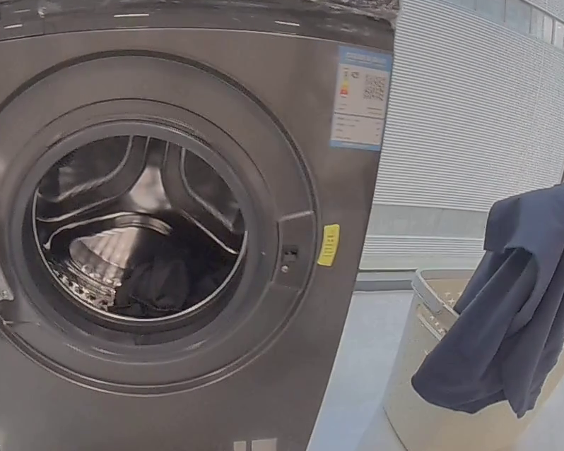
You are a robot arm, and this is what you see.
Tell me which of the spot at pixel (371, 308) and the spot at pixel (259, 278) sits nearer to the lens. The spot at pixel (259, 278) is closer to the camera.
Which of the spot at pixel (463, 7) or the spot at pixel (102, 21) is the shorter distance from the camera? The spot at pixel (102, 21), it seems.
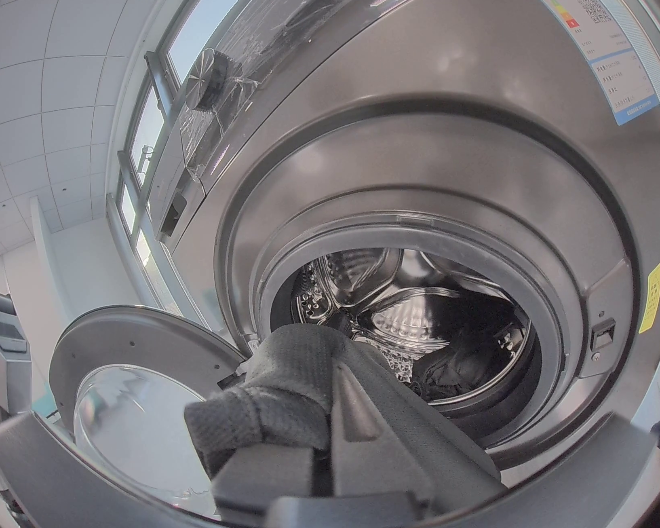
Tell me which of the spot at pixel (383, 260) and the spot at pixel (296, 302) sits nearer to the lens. The spot at pixel (296, 302) is closer to the camera.
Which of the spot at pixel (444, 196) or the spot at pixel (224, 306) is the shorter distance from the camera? The spot at pixel (444, 196), it seems.
